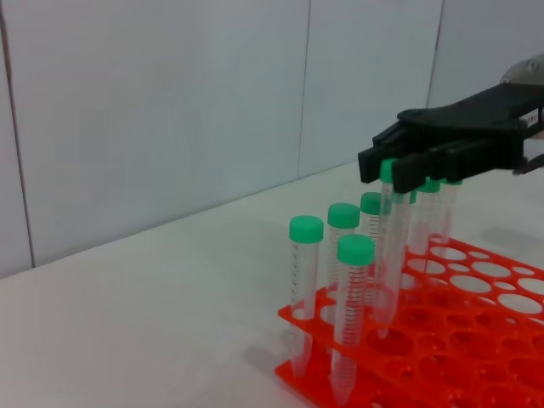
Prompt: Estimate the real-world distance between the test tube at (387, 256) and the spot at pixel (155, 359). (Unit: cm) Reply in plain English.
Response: I'd say 18.1 cm.

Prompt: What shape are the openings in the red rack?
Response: The openings in the rack are round.

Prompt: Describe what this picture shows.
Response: A black gripper holds a clear tube with a green cap above a red rack that holds several similar tubes on a white surface.

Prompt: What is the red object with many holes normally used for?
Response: It is normally used to hold tubes upright.

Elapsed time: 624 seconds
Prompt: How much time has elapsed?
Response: The elapsed time is 624 seconds.

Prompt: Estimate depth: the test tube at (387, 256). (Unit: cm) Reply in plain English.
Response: Somewhere near 32.6 cm.

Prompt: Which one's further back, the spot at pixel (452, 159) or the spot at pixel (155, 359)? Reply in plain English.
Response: The spot at pixel (155, 359), I'd say.

